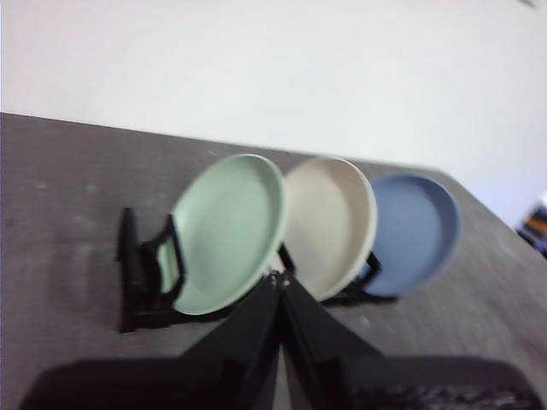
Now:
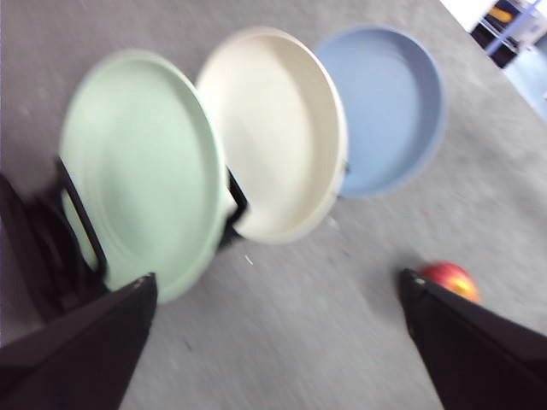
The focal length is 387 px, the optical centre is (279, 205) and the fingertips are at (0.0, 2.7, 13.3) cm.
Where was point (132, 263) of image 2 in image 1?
[194, 296]
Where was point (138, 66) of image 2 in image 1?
[240, 162]
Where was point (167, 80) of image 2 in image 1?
[258, 170]
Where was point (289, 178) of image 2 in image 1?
[329, 258]
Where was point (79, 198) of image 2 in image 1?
[179, 237]
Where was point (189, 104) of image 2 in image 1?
[269, 185]
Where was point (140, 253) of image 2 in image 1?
[203, 288]
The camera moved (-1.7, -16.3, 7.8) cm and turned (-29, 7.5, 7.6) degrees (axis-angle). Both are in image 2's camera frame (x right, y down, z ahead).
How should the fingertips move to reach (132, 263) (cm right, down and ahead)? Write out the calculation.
Match in image 1: (194, 296)
Lens distortion: small
Corrected for the turn = (194, 296) rotated by (29, -7.5, -7.6) degrees = (138, 110)
Parallax in y = 110 - 263 = -153 px
Pixels from centre = 110 - 205 = -95 px
Depth = (focal length × move down - pixels from centre × move ahead) / parallax = (387 × (-16.3) - (-95) × 7.8) / (-153) = (-6308.1 - (-741)) / (-153) = -5567.1 / (-153) = 36.4 cm
Right of the camera = (x - centre x) × depth / focal length = (132 - 279) × 36.4 / 387 = -13.8 cm
Down from the camera = (y - centre y) × depth / focal length = (263 - 205) × 36.4 / 387 = 5.5 cm
From the fingertips = (right, down, depth) - fingertips = (-13.8, 5.5, 36.4) - (0.0, 2.7, 13.3) = (-13.8, 2.8, 23.1) cm
Would the fingertips close on that exact spot? no
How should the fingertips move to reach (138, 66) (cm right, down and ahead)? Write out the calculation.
Match in image 1: (240, 162)
Lens distortion: small
Corrected for the turn = (240, 162) rotated by (29, -7.5, -7.6) degrees = (150, -62)
Parallax in y = -62 - 66 = -128 px
Pixels from centre = -62 - 205 = -267 px
Depth = (focal length × move down - pixels from centre × move ahead) / parallax = (387 × (-16.3) - (-267) × 7.8) / (-128) = (-6308.1 - (-2082.6)) / (-128) = -4225.5 / (-128) = 33.0 cm
Right of the camera = (x - centre x) × depth / focal length = (138 - 279) × 33.0 / 387 = -12.0 cm
Down from the camera = (y - centre y) × depth / focal length = (66 - 205) × 33.0 / 387 = -11.9 cm
From the fingertips = (right, down, depth) - fingertips = (-12.0, -11.9, 33.0) - (0.0, 2.7, 13.3) = (-12.0, -14.6, 19.7) cm
Would the fingertips close on that exact spot? no
